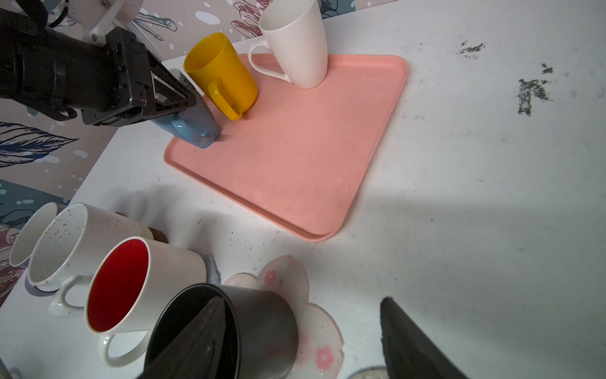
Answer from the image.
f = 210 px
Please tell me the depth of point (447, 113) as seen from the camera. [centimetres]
25.0cm
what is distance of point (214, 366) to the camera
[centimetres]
8.5cm
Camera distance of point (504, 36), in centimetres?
26.4cm
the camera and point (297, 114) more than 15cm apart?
yes
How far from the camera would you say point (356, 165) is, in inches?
10.3in
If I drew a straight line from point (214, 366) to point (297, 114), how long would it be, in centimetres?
30.7cm
